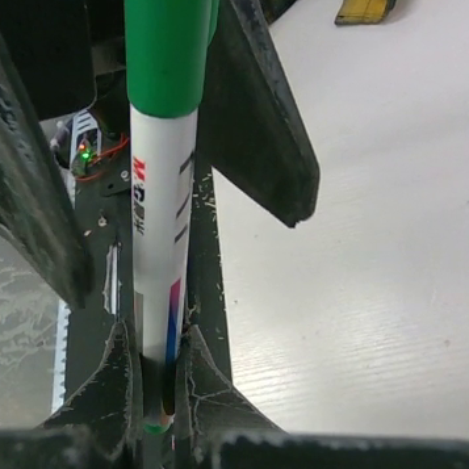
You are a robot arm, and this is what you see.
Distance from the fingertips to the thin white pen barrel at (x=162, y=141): 83 mm.
